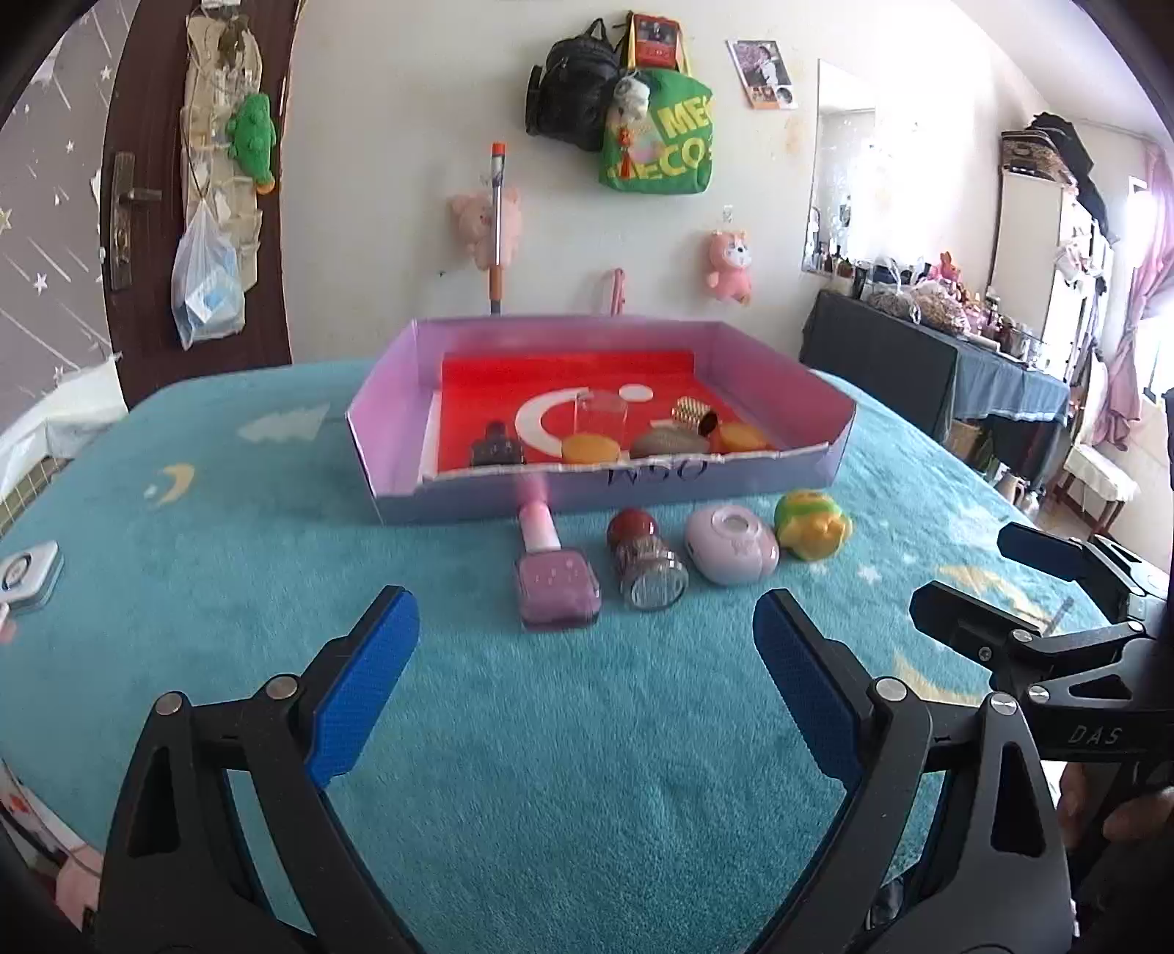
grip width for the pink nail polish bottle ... 3.1 centimetres
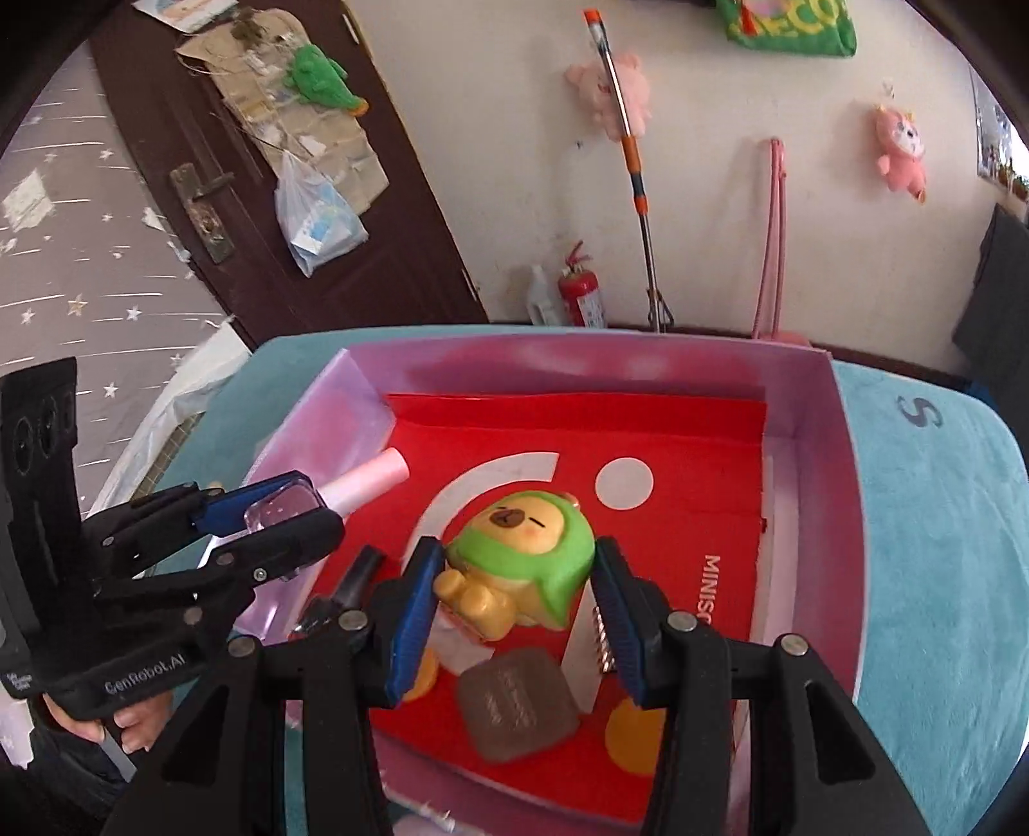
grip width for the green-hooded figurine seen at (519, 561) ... 3.7 centimetres
